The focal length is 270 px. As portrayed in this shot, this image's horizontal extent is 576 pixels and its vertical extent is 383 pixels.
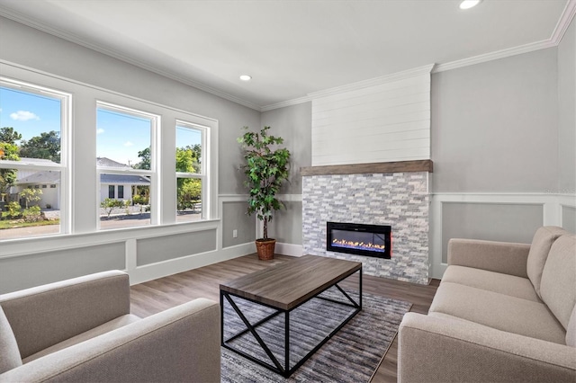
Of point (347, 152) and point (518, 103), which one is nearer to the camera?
point (518, 103)

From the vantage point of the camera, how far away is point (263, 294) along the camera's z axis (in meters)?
1.79

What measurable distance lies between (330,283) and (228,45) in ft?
8.47

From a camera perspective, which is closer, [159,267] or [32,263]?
[32,263]

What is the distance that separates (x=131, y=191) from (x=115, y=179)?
0.23m

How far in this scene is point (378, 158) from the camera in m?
3.74

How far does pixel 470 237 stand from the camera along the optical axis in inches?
126

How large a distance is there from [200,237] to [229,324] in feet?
6.40

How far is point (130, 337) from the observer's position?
908 mm

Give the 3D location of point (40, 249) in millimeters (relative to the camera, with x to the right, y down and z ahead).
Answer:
(-2285, 535, 2518)

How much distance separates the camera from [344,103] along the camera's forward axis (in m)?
4.02

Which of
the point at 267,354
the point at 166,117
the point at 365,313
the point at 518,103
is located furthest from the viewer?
the point at 166,117

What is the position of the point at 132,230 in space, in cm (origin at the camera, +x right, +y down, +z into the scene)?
(-184, 46, 323)

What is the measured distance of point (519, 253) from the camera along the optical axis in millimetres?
2133

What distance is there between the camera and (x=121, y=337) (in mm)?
899

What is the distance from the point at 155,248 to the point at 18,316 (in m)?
2.37

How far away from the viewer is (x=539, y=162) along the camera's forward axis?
113 inches

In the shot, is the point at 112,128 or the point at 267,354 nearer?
the point at 267,354

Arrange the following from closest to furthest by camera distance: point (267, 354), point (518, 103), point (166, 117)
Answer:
point (267, 354) < point (518, 103) < point (166, 117)

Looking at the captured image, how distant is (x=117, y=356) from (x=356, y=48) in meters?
3.21

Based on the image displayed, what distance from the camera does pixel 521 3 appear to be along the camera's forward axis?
2.22 meters

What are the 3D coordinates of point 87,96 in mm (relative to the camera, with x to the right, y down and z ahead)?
(-2085, -988, 2844)

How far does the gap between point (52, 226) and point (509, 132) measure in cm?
487
